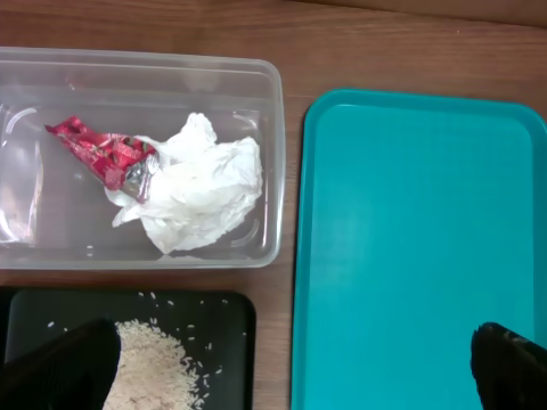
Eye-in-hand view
Q: The red-and-silver wrapper near (120, 158) sits on which side of the fingers, left or right?
A: Left.
Q: Is the rice near (155, 382) on the gripper's right or left side?
A: Left.
Q: how much further forward from the gripper tips to the rice near (155, 382)
A: Roughly 195 millimetres.
Q: Distance between end-effector fingertips and the black tray near (14, 313)?
A: Roughly 422 millimetres.
Q: What is the projected distance from the fingertips to the red-and-silver wrapper near (120, 158) along the approach direction?
A: Roughly 268 millimetres.
